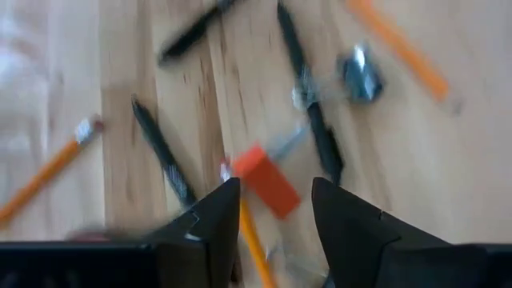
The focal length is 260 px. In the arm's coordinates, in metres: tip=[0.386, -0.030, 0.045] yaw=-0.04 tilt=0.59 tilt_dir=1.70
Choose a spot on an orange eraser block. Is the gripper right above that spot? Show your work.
Orange eraser block: at (254, 168)
Spot straight below the gripper: (284, 196)
Gap right in the image ≈ -0.016 m
Gap up in the image ≈ 0.014 m
Image right, in the arm's axes = (cos(yaw), sin(yaw)) = (cos(-0.04), sin(-0.04)) = (0.999, -0.040)
Image up, in the arm's axes = (-sin(yaw), cos(yaw)) = (0.040, 0.999)
Move = gap right × image right + gap up × image up = -0.016 × (0.999, -0.040) + 0.014 × (0.040, 0.999) = (-0.015, 0.015) m
Target = tip + move = (0.386, -0.030) + (-0.015, 0.015) = (0.371, -0.015) m
Length of the move = √((-0.015)² + 0.015²) = 0.021 m
Lined up (within 0.02 m)? 0.021 ≥ 0.02, so no
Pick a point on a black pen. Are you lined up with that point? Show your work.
Black pen: at (152, 131)
Spot straight below the gripper: (284, 196)
Gap right in the image ≈ -0.089 m
Gap up in the image ≈ 0.044 m
Image right, in the arm's axes = (cos(yaw), sin(yaw)) = (cos(-0.04), sin(-0.04)) = (0.999, -0.040)
Image up, in the arm's axes = (-sin(yaw), cos(yaw)) = (0.040, 0.999)
Move = gap right × image right + gap up × image up = -0.089 × (0.999, -0.040) + 0.044 × (0.040, 0.999) = (-0.087, 0.048) m
Target = tip + move = (0.386, -0.030) + (-0.087, 0.048) = (0.299, 0.018) m
Length of the move = √((-0.087)² + 0.048²) = 0.099 m
Lined up (within 0.02 m)? 0.099 ≥ 0.02, so no
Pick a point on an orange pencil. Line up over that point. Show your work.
Orange pencil: at (90, 126)
Spot straight below the gripper: (284, 196)
Gap right in the image ≈ -0.138 m
Gap up in the image ≈ 0.050 m
Image right, in the arm's axes = (cos(yaw), sin(yaw)) = (cos(-0.04), sin(-0.04)) = (0.999, -0.040)
Image up, in the arm's axes = (-sin(yaw), cos(yaw)) = (0.040, 0.999)
Move = gap right × image right + gap up × image up = -0.138 × (0.999, -0.040) + 0.050 × (0.040, 0.999) = (-0.136, 0.055) m
Target = tip + move = (0.386, -0.030) + (-0.136, 0.055) = (0.250, 0.025) m
Length of the move = √((-0.136)² + 0.055²) = 0.147 m
Lined up already (within 0.02 m)? 0.147 ≥ 0.02, so no
